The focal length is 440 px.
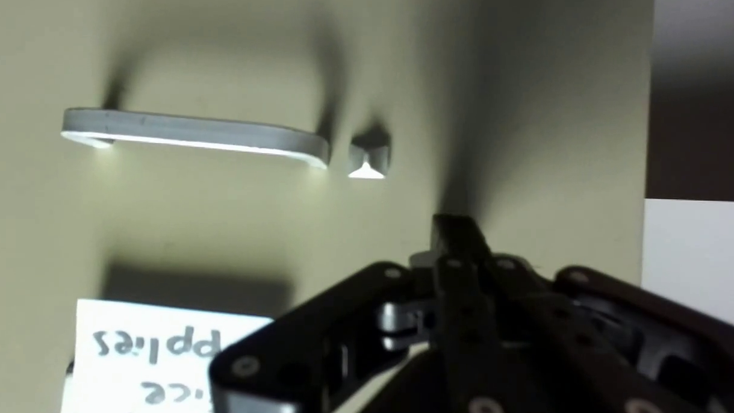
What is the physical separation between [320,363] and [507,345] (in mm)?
41

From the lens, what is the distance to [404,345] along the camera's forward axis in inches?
4.87

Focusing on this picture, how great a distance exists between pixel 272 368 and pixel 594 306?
81mm

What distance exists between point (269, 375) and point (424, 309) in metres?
0.05

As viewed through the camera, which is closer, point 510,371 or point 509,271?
point 510,371

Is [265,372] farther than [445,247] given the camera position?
No

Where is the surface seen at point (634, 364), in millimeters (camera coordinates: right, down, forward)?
(64, 38, 106)

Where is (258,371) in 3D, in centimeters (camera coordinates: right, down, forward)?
(-2.1, 3.2, 8.5)

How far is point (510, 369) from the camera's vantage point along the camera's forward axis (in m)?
0.08

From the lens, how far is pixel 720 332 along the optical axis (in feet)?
0.32

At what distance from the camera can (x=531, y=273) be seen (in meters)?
0.12

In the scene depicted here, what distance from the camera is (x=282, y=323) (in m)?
0.10

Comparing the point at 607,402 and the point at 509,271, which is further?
the point at 509,271

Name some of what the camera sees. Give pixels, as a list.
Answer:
- small square lock (369, 159)
- label (151, 356)
- handle (193, 131)

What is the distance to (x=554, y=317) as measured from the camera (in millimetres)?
96

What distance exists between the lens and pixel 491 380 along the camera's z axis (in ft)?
0.24

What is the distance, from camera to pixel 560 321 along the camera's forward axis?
0.10 m
